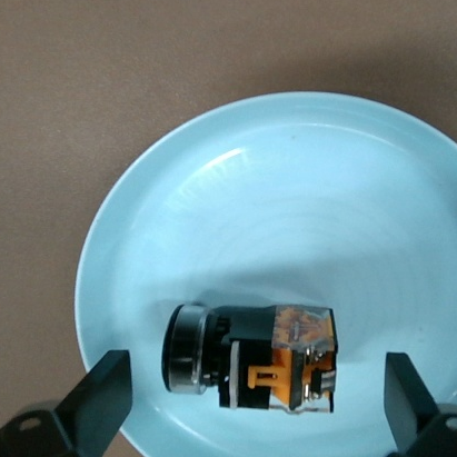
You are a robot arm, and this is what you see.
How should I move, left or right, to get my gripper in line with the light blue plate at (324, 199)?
Right.
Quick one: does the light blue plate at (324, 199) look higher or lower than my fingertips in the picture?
Higher.
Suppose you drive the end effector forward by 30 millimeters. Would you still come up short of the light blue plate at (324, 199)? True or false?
False.
